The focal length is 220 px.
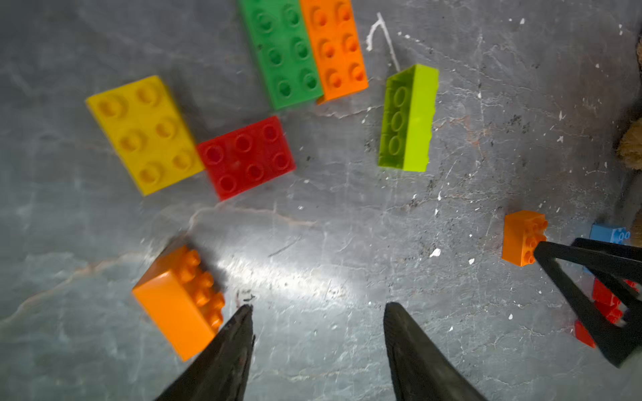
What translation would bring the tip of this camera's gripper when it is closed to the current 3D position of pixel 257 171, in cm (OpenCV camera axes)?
(-3.7, -6.1, 3.7)

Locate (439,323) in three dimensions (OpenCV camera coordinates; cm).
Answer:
(12.3, 12.8, 23.1)

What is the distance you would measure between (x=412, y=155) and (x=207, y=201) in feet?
0.453

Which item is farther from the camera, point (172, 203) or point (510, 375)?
point (510, 375)

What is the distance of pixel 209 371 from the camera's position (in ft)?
0.215

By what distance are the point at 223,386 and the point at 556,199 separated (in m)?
0.371

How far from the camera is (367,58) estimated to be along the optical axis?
164 mm

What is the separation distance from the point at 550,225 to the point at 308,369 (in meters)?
0.316

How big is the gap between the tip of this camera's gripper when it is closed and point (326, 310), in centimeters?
9.8

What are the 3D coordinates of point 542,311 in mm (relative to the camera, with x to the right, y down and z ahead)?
(290, 147, 293)

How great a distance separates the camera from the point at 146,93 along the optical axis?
0.110m

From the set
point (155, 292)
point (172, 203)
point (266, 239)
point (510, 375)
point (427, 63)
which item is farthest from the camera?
point (510, 375)

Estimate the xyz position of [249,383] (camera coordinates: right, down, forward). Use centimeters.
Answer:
(-5.4, 13.8, 17.1)

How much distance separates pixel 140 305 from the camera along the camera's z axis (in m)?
0.140

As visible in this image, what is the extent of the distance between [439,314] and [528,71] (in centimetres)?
24.3

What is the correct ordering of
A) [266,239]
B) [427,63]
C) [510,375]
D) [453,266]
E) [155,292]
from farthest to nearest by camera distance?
[510,375], [453,266], [427,63], [266,239], [155,292]

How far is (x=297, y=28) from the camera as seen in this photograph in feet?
0.413

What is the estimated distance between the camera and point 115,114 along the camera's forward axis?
4.13 inches

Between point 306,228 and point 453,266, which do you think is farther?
point 453,266

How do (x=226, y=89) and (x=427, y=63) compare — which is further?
(x=427, y=63)

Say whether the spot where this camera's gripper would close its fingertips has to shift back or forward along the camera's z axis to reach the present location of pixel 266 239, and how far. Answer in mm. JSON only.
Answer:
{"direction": "forward", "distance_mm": 64}

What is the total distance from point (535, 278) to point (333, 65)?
340 millimetres

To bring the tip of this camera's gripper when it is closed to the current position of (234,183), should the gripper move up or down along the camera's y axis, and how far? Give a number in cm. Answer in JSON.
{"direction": "up", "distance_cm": 5.5}

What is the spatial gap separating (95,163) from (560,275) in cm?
33.3

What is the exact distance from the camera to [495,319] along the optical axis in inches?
10.29

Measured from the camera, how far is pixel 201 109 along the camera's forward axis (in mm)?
135

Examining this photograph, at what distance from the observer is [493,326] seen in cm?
26.2
